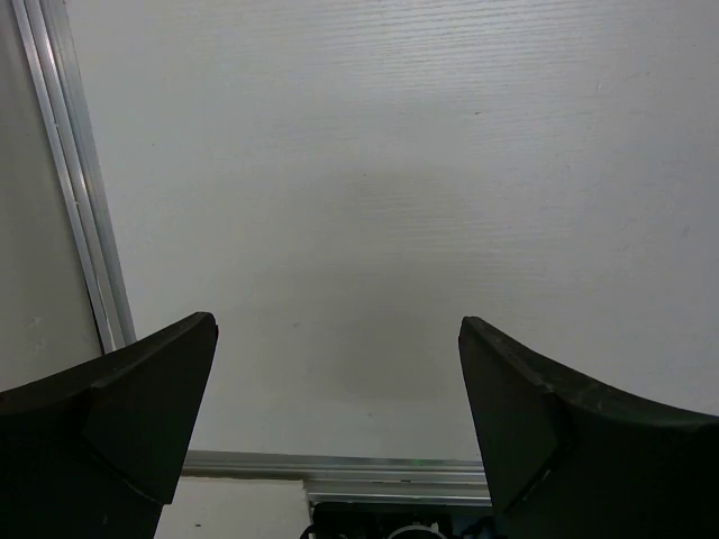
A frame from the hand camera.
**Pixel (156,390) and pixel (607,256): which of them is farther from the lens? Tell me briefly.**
Pixel (607,256) is more distant.

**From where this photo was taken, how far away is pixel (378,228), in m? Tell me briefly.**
0.342 metres, roughly.

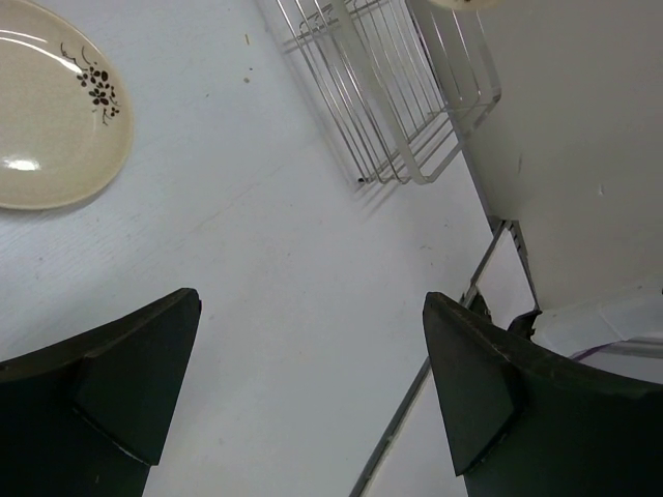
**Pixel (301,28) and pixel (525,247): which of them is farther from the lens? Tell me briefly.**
Pixel (525,247) is more distant.

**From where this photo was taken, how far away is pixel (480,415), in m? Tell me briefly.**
0.094 metres, roughly.

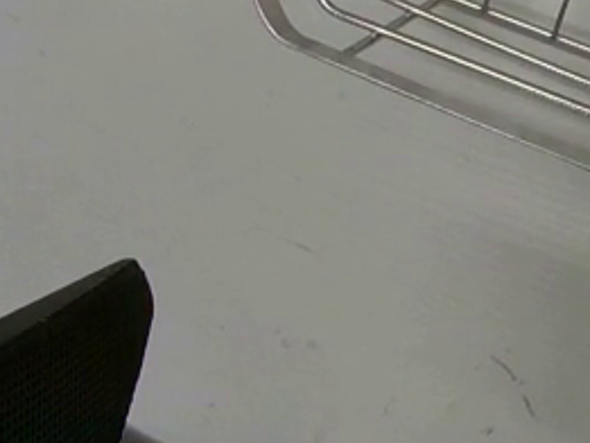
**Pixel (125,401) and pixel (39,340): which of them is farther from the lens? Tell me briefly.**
Pixel (125,401) is more distant.

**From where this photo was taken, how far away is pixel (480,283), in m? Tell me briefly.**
0.406 metres, roughly.

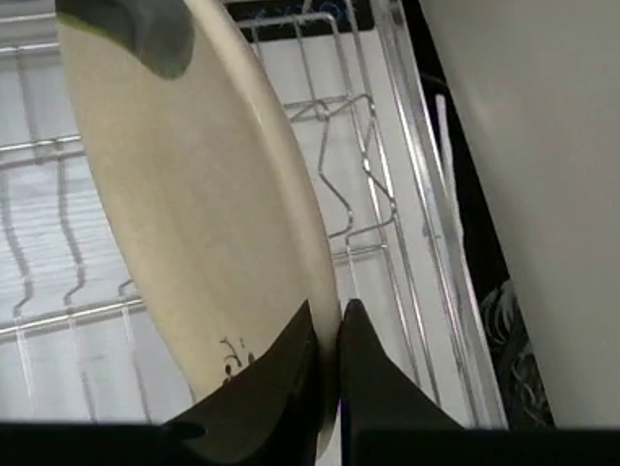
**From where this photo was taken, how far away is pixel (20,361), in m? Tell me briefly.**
0.411 metres, roughly.

